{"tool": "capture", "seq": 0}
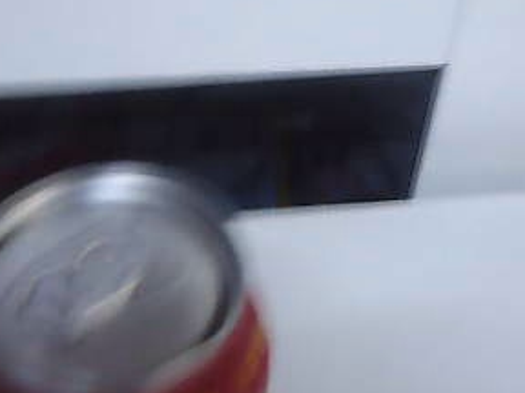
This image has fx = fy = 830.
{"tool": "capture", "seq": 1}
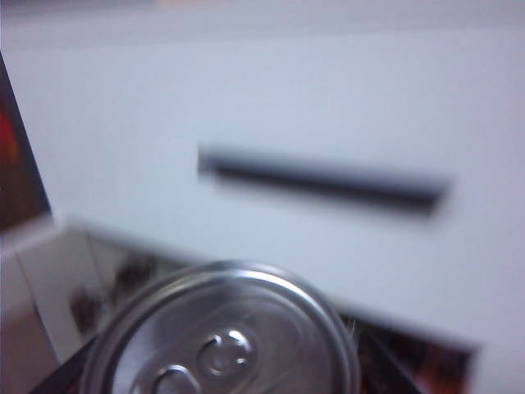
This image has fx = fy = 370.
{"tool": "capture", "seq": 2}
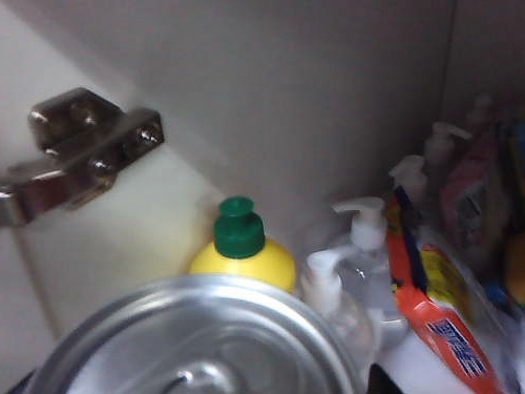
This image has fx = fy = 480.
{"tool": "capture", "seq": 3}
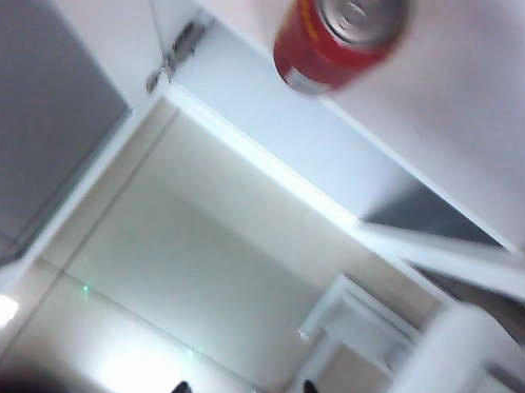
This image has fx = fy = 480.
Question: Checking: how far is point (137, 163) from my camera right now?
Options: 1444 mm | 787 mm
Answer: 787 mm

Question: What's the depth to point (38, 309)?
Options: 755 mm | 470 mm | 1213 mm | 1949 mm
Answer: 755 mm

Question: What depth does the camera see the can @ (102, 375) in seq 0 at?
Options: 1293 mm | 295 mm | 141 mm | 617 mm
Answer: 141 mm

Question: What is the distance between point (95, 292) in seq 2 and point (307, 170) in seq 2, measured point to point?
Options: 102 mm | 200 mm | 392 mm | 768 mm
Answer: 200 mm

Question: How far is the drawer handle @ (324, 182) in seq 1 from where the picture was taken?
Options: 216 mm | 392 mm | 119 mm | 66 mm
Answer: 216 mm

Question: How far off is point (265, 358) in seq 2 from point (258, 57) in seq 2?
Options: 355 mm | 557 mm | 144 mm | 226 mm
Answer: 226 mm

